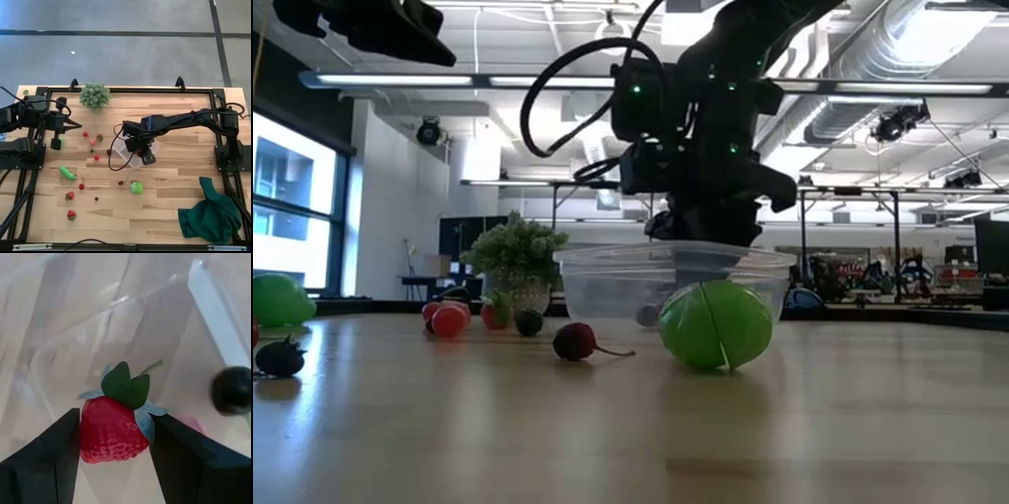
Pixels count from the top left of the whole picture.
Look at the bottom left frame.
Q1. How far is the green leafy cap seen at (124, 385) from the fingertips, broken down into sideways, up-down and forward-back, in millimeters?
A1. 4mm to the right, 17mm up, 1mm back

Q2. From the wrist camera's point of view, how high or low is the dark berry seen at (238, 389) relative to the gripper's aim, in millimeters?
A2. 8mm up

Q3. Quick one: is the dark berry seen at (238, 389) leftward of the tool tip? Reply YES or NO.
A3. NO

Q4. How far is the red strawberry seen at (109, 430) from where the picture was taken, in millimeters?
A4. Roughly 94mm

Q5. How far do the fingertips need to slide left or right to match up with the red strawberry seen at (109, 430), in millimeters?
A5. 4mm to the left

